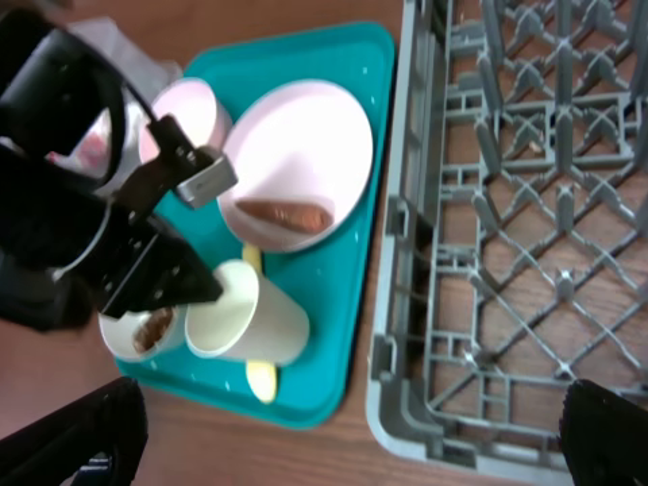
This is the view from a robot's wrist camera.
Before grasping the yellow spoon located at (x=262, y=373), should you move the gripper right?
nope
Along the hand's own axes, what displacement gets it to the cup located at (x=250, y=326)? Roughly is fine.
left: 3 inches; down: 5 inches; forward: 8 inches
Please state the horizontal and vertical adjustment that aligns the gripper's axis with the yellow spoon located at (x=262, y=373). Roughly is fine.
left: 3 inches; down: 9 inches
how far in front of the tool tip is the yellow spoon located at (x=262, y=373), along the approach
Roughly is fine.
approx. 10 inches
